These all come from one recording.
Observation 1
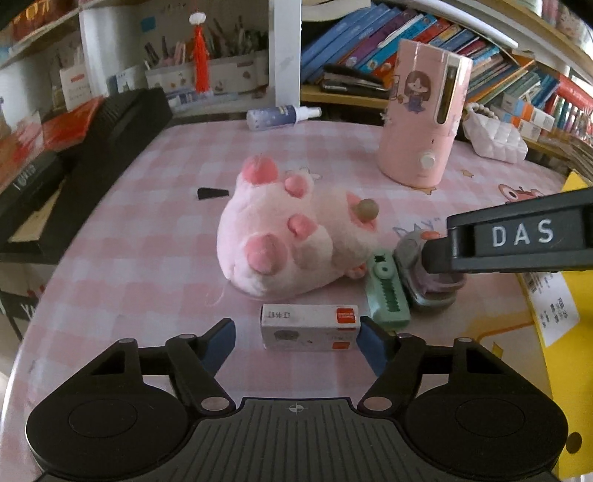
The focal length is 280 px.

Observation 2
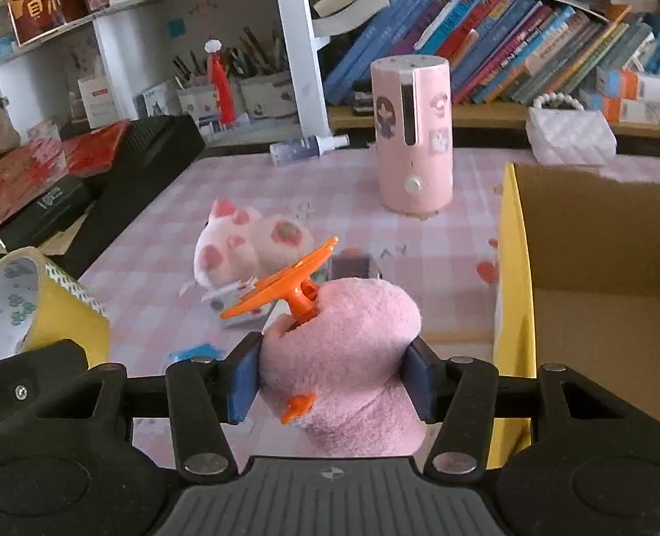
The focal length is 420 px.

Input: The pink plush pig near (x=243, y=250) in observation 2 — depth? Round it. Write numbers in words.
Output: Fourteen inches
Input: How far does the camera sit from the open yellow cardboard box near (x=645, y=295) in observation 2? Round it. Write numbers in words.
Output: Twelve inches
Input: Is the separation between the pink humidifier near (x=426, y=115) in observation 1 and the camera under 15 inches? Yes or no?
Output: Yes
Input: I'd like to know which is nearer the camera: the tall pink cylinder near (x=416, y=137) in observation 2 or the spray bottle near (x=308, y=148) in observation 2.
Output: The tall pink cylinder
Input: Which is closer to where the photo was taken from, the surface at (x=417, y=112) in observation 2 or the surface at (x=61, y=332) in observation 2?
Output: The surface at (x=61, y=332) in observation 2
